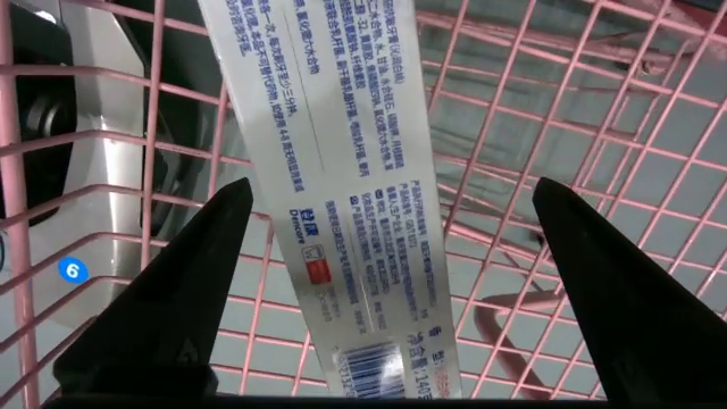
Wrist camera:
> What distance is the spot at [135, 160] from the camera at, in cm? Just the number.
57.7
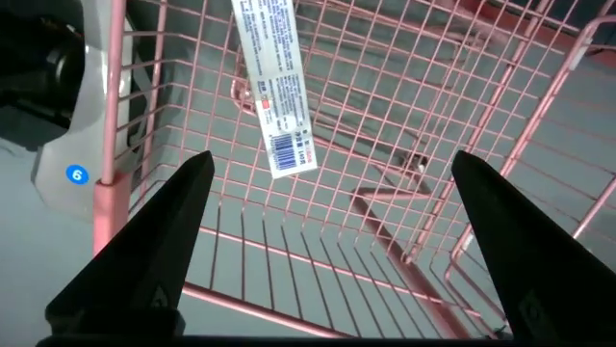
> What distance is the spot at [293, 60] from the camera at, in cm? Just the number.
24.7
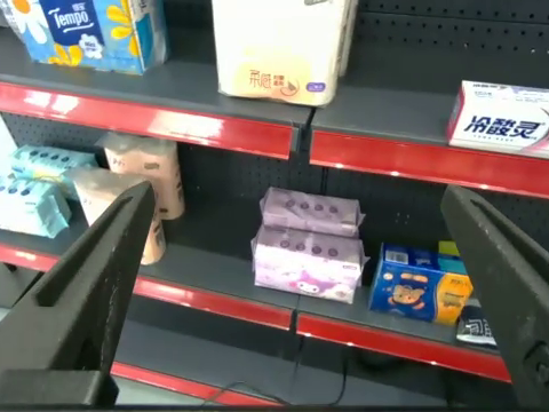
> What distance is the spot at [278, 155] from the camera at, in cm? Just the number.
47.4
